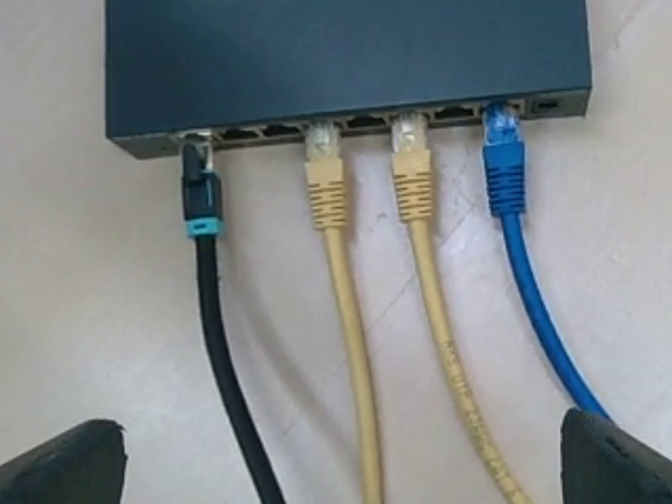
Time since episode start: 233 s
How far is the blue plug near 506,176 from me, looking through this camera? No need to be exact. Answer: 26 cm
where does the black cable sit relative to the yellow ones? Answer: The black cable is to the left of both yellow cables.
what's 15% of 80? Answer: 12
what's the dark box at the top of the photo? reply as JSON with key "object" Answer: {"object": "network switch"}
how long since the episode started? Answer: It has been 233 s since the episode started.
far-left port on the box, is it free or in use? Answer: in use
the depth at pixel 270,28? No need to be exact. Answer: 28 cm
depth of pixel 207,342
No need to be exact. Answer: 26 cm
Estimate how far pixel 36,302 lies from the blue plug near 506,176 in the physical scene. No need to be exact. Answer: 17 cm
